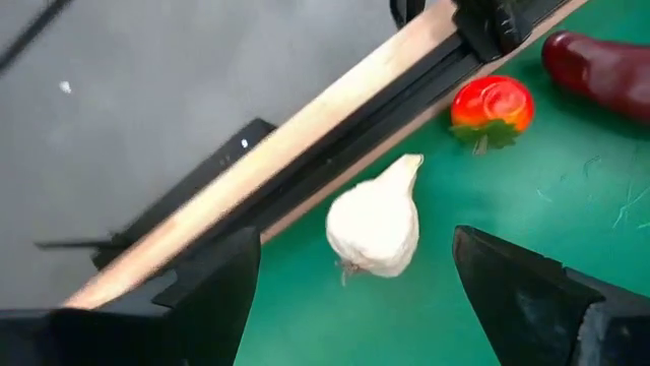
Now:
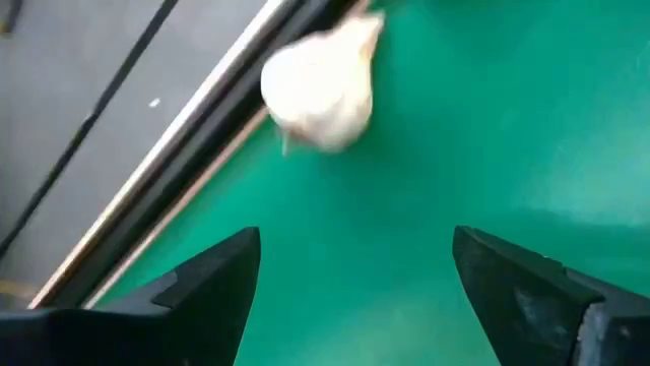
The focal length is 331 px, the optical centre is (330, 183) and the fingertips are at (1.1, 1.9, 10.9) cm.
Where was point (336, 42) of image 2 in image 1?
[385, 185]
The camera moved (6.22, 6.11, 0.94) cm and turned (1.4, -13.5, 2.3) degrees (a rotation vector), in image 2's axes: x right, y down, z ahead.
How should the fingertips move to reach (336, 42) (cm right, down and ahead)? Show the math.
Match in image 1: (385, 185)
Lens distortion: small
Corrected for the turn = (385, 185) rotated by (-1.4, 13.5, -2.3) degrees = (470, 190)
Disparity in y = 190 - 42 = 148 px
Pixels from centre = 190 - 183 = 7 px
Depth = (focal length * move down - pixels from centre * move ahead) / disparity = (331 * 6.11 - 7 * 0.94) / 148 = (2022.41 - 6.58) / 148 = 2015.83 / 148 = 13.6 cm
Right of the camera = (x - centre x) * depth / focal length = (336 - 330) * 13.6 / 331 = 0.2 cm
Down from the camera = (y - centre y) * depth / focal length = (42 - 183) * 13.6 / 331 = -5.8 cm
From the fingertips = (right, down, depth) - fingertips = (0.2, -5.8, 13.6) - (1.1, 1.9, 10.9) = (-0.9, -7.7, 2.7) cm
Between the fingers? no
